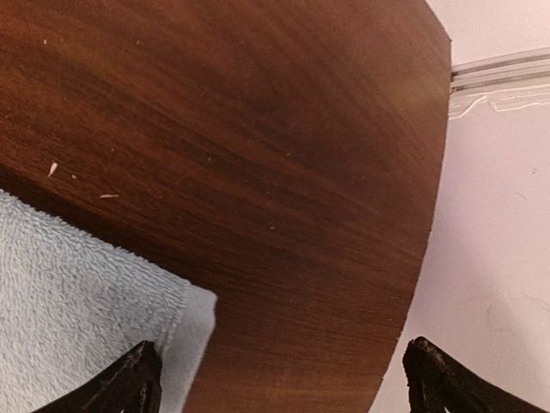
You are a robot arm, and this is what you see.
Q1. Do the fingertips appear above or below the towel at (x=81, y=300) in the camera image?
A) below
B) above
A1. A) below

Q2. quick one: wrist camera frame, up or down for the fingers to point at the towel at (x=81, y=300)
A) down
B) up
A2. B) up

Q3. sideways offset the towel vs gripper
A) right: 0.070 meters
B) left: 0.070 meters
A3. B) left: 0.070 meters

